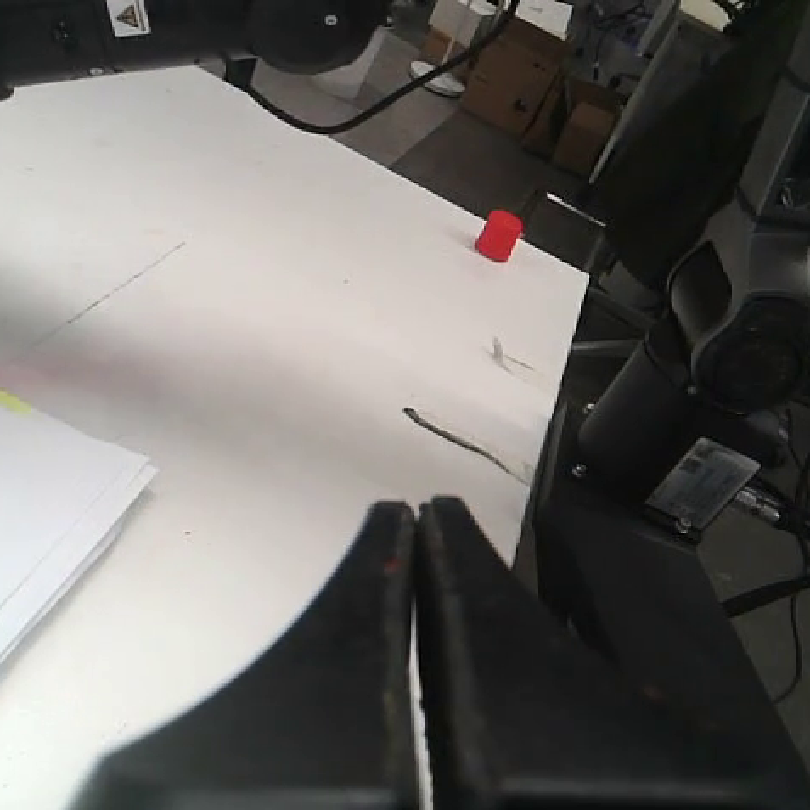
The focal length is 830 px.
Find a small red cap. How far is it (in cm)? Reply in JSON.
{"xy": [503, 228], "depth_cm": 74.9}
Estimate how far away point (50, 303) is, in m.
0.492
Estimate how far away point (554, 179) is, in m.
3.275
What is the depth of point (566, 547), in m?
0.489
